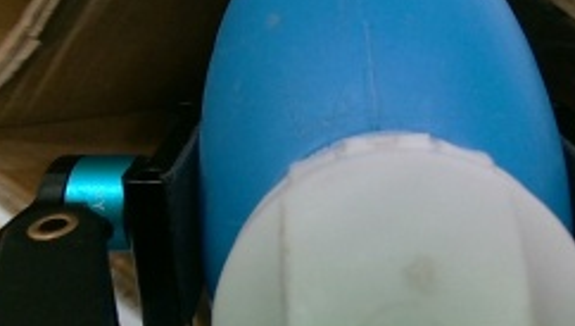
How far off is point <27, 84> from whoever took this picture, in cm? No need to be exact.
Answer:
About 11 centimetres.
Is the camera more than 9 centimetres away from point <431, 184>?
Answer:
No.
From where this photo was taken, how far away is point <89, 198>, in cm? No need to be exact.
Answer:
About 9 centimetres.
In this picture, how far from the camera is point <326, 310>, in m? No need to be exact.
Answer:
About 0.06 metres.
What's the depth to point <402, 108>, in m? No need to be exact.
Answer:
About 0.08 metres.
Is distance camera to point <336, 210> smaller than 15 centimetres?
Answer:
Yes.
